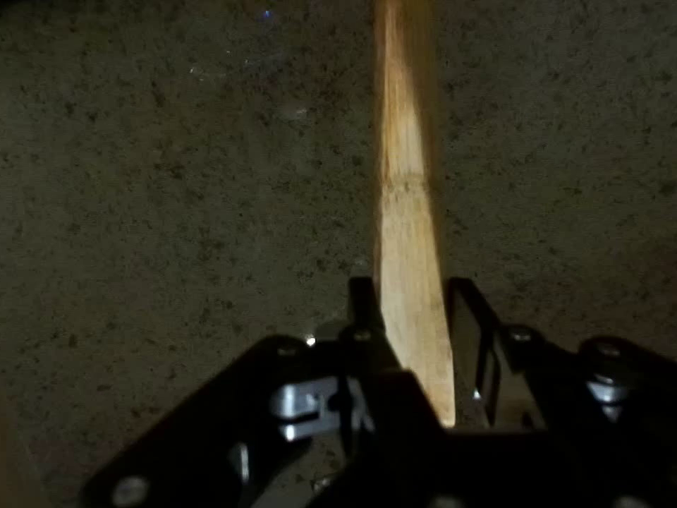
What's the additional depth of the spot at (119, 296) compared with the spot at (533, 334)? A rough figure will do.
About 33cm.
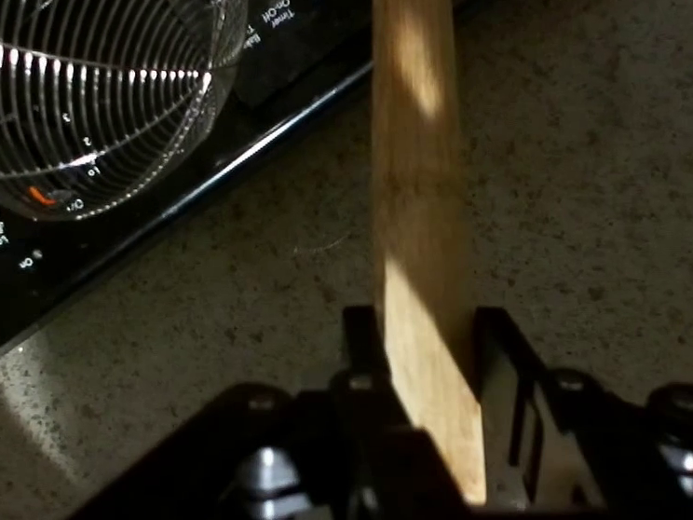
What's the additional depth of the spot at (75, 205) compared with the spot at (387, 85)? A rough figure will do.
About 20cm.
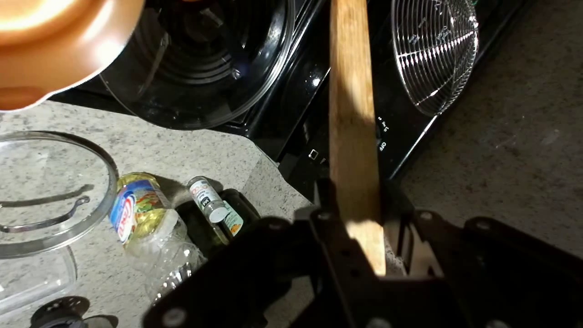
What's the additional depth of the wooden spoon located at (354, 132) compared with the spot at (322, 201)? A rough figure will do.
About 3cm.
